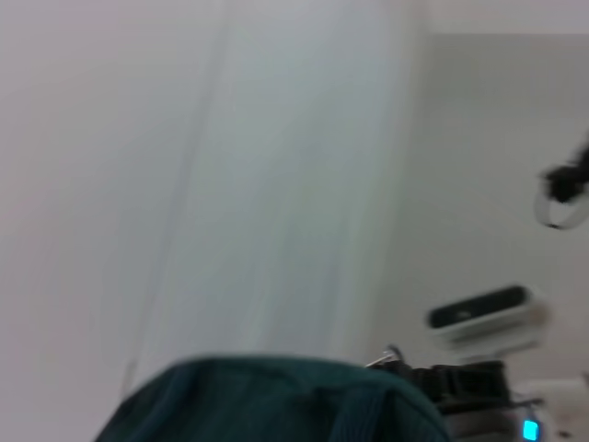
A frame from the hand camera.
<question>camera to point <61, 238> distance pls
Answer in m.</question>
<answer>0.58 m</answer>
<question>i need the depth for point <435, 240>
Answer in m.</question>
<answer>1.79 m</answer>
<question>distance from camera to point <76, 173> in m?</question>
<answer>0.59 m</answer>
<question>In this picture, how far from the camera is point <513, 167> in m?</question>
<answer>1.77 m</answer>
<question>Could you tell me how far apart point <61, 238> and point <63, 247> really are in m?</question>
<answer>0.01 m</answer>
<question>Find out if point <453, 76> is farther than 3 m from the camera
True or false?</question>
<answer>False</answer>
